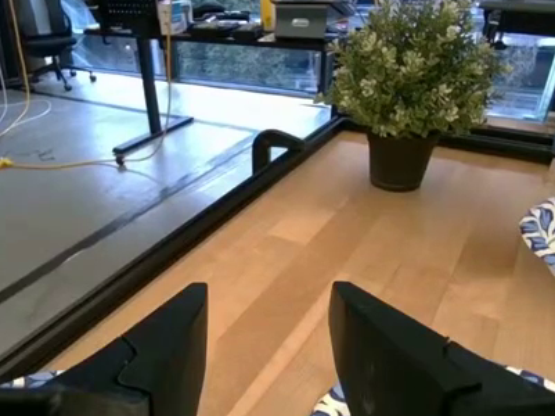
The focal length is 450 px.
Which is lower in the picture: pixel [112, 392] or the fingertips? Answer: pixel [112, 392]
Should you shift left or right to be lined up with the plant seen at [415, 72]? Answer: right
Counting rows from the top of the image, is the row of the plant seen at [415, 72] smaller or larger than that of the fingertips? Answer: smaller
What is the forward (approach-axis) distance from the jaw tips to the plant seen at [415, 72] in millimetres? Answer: 395
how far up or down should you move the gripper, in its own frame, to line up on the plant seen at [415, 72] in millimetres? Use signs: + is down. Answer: -45
